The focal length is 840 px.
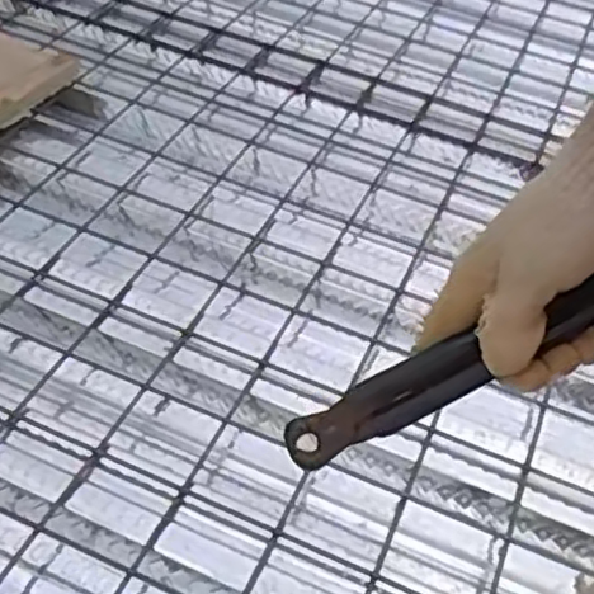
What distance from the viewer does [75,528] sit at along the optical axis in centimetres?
114.5

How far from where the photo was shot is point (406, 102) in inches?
83.37

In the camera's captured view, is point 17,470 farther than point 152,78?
No

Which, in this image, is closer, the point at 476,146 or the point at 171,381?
the point at 171,381

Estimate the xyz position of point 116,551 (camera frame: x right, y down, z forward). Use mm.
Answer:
(-253, 356, 1136)

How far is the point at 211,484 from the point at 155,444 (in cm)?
11.6

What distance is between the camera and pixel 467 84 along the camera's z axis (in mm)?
2246

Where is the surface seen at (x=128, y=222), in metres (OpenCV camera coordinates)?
(-0.336, -0.147, 1.669)

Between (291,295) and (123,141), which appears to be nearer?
(291,295)

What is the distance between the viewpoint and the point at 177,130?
1.906 meters

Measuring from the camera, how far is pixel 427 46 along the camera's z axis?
2.380 metres

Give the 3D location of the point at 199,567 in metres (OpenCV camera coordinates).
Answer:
(-0.135, 0.377, 1.132)

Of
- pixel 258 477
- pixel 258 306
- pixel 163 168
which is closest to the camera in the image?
pixel 258 477

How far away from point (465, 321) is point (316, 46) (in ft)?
6.244

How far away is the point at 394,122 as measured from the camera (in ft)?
6.662

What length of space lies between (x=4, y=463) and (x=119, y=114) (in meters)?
0.967

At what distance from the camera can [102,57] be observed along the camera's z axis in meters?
2.100

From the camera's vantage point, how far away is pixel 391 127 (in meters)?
2.002

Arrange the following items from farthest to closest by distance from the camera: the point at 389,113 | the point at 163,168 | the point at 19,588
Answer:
the point at 389,113 > the point at 163,168 > the point at 19,588

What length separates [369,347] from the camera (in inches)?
58.25

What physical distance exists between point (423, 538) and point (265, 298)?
0.543 metres

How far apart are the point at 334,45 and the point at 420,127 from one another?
1.444 ft

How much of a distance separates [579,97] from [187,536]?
5.384ft
